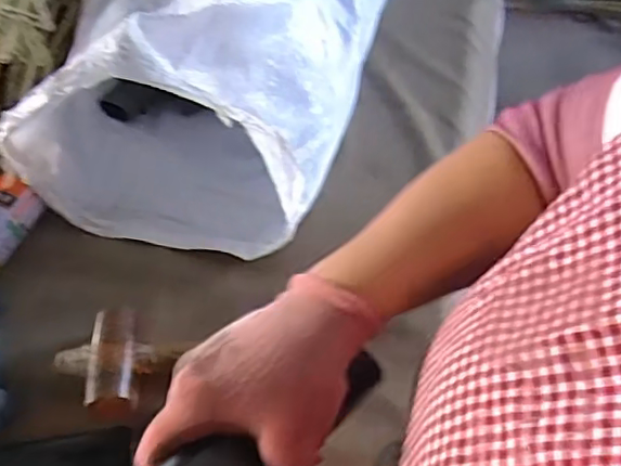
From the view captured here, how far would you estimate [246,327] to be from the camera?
1.146 ft

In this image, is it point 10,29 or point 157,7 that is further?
point 10,29

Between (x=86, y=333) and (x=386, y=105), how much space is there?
18.92 inches

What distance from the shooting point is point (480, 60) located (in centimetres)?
93.4

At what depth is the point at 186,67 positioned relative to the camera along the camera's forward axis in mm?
638

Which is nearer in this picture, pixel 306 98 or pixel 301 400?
pixel 301 400

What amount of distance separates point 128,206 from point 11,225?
0.445 ft

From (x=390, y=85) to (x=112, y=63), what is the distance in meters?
0.443

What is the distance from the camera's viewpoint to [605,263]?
0.249 metres

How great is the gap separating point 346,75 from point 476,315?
524 millimetres

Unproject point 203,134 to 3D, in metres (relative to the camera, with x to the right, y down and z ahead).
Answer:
(-0.145, -0.133, 0.847)

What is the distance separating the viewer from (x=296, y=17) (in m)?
0.702

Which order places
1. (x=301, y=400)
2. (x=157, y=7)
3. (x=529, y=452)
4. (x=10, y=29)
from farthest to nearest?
(x=10, y=29), (x=157, y=7), (x=301, y=400), (x=529, y=452)

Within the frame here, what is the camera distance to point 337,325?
0.344 meters

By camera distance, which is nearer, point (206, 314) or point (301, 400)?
point (301, 400)

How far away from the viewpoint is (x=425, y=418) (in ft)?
0.954

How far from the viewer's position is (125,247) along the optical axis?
754 millimetres

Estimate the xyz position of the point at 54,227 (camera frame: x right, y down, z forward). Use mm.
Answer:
(-309, -8, 762)

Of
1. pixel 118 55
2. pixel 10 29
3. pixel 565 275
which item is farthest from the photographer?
pixel 10 29

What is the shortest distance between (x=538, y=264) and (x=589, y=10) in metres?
2.067

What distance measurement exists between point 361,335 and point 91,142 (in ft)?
1.906

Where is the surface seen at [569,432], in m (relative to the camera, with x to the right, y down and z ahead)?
(0.084, 0.065, 0.222)

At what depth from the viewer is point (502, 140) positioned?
39.7 cm
